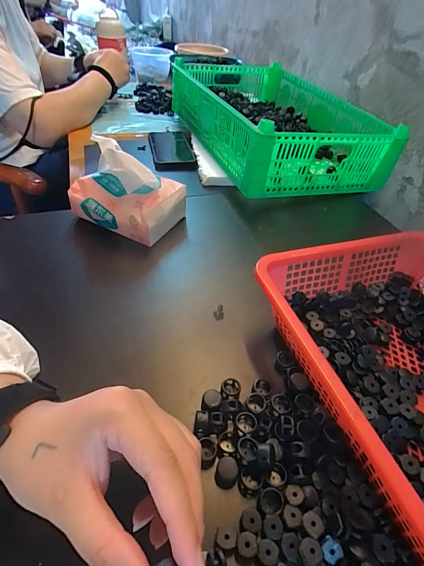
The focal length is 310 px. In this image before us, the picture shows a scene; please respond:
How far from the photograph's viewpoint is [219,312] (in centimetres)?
34.4

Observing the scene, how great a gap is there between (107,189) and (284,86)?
0.62 m

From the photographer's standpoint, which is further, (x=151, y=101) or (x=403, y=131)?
(x=151, y=101)

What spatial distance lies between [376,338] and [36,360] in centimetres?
32.4

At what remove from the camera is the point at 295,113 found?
0.74 m

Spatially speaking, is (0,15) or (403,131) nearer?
(403,131)

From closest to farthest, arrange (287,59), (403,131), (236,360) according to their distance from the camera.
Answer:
1. (236,360)
2. (403,131)
3. (287,59)

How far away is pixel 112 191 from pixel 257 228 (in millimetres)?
212

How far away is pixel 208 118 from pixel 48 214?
1.204 ft

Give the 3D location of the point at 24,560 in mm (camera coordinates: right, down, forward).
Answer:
(-114, 169, 191)

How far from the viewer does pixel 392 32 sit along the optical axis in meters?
0.57

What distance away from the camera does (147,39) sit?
5.390 ft

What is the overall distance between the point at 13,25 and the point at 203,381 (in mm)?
985

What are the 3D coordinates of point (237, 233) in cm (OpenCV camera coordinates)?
(3.7, -7.1, 45.0)

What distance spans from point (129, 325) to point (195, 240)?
165 mm

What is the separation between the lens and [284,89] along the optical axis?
797mm

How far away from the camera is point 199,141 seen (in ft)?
2.19

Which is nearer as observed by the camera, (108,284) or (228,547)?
(228,547)

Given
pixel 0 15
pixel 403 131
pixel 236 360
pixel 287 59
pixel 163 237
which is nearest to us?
pixel 236 360

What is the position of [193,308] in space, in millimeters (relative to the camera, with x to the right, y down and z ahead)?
(-20, 28, 349)

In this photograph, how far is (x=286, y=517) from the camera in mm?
209

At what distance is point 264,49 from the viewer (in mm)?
955

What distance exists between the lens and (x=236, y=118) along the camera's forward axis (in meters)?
0.50
